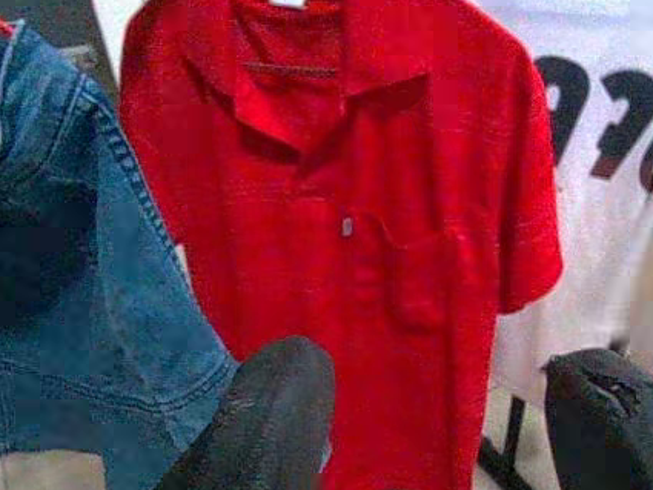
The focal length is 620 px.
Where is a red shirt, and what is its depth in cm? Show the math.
Location: (355, 195)
Endpoints: (185, 248), (558, 248)
Size in pixels = 558 - 185 = 373 px
Real size ≈ 34.0 cm
Depth = focal length × real size / size in pixels = 620 × 34.0 / 373 = 56.5 cm
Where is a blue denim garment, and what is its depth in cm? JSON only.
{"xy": [51, 329], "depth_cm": 44.2}
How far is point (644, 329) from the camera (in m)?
0.676
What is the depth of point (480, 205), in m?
0.496
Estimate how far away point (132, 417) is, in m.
0.438
